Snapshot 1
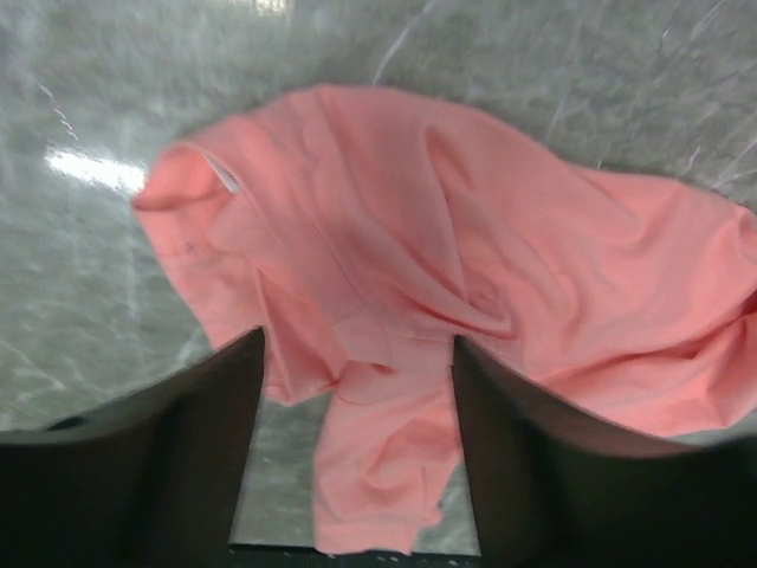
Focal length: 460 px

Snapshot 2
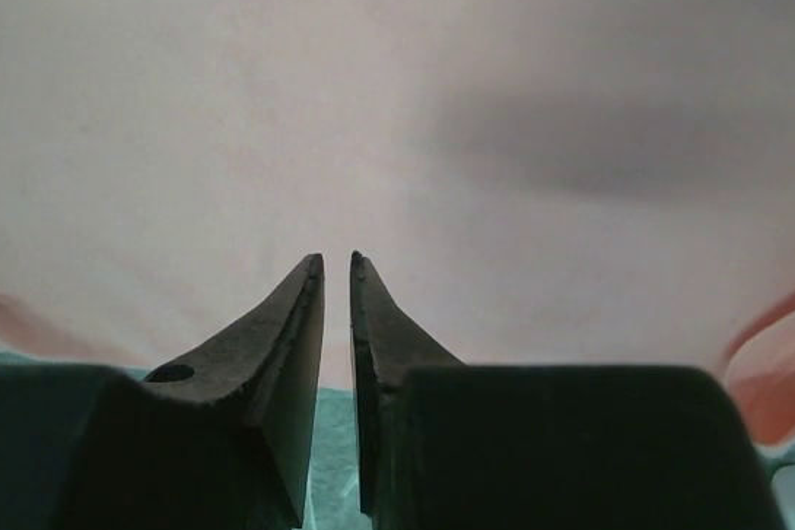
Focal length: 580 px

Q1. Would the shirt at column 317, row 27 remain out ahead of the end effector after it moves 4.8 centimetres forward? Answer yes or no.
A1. yes

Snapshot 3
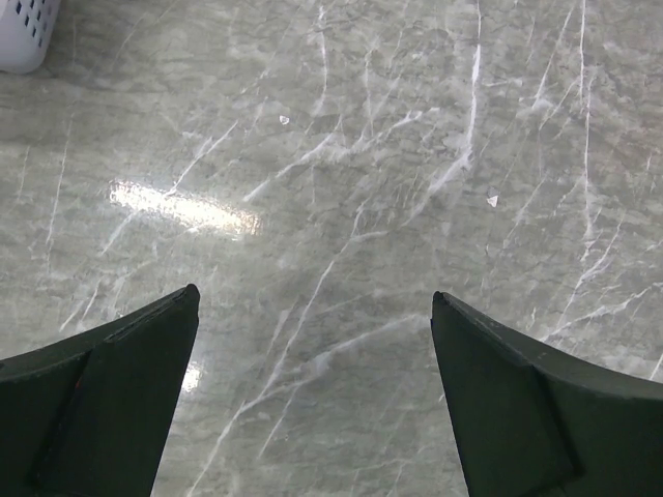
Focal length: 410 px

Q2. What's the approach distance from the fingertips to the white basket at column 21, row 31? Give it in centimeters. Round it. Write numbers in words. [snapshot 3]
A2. fifteen centimetres

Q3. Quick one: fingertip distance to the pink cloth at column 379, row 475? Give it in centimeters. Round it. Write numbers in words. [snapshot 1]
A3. seventeen centimetres

